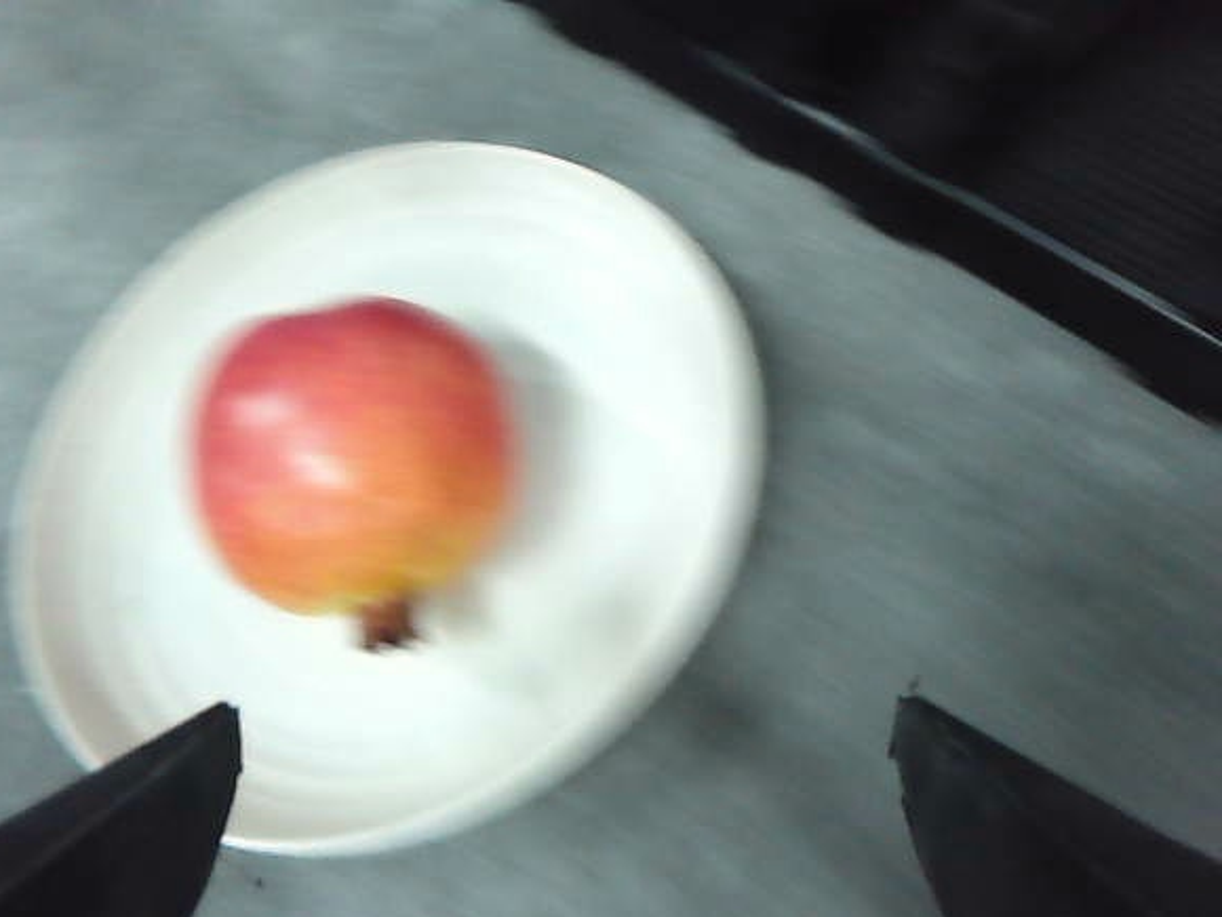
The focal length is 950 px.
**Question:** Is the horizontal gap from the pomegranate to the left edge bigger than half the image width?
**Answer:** no

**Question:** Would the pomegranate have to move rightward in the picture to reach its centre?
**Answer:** yes

